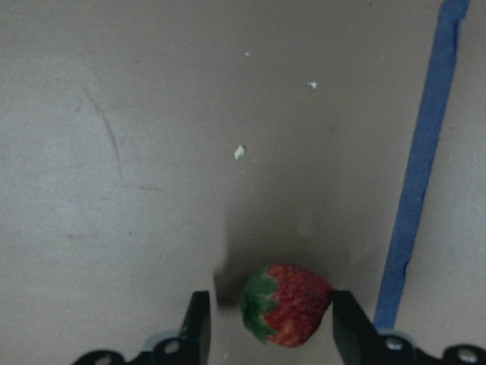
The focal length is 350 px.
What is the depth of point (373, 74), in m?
0.135
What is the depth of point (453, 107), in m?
0.138
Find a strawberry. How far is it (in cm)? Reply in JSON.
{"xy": [285, 302], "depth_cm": 12.9}
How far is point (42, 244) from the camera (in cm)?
15.8
